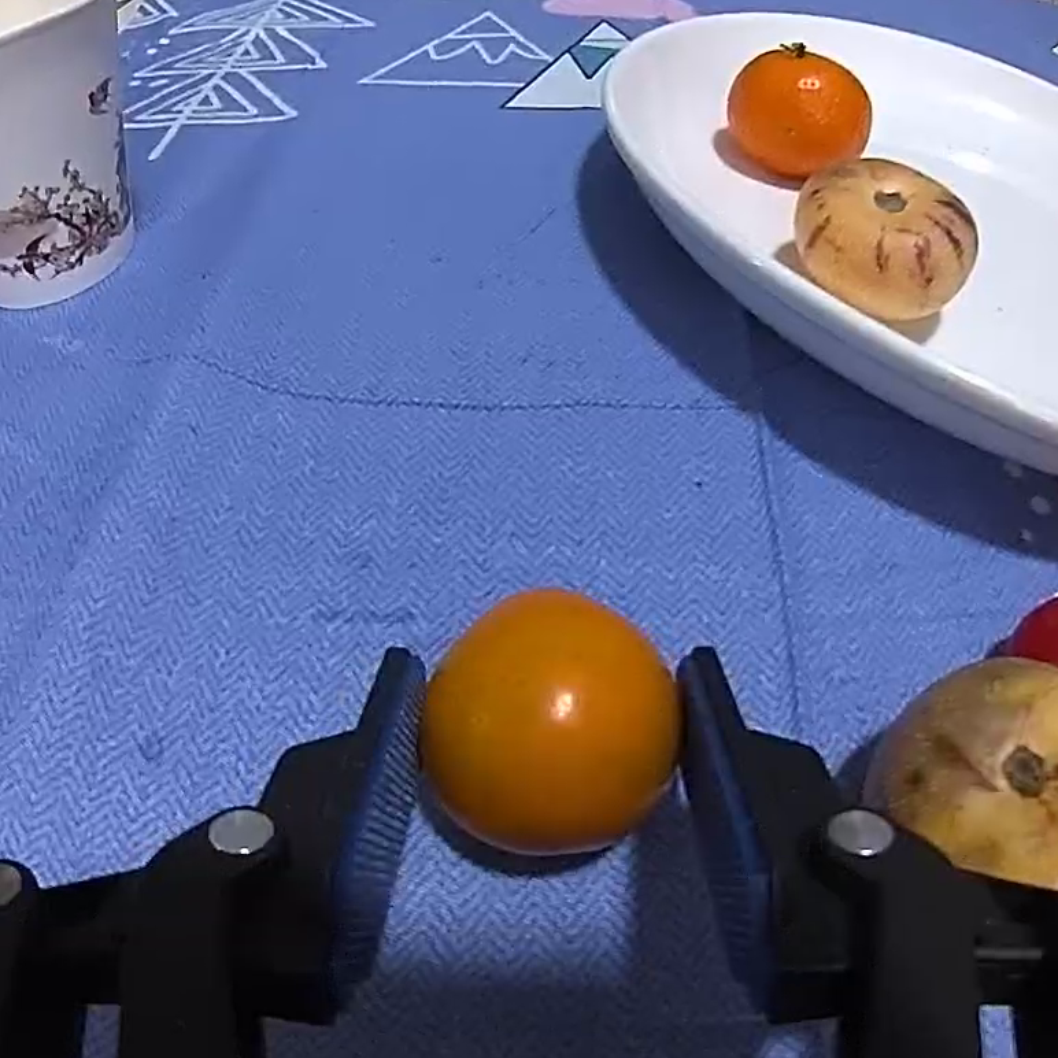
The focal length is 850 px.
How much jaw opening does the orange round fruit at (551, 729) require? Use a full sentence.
To grasp the orange round fruit at (551, 729), the gripper must open about 1.4 inches.
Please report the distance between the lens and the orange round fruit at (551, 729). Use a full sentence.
The depth of the orange round fruit at (551, 729) is 4.0 inches.
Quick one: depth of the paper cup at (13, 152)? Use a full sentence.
The camera depth at the paper cup at (13, 152) is 6.6 inches.
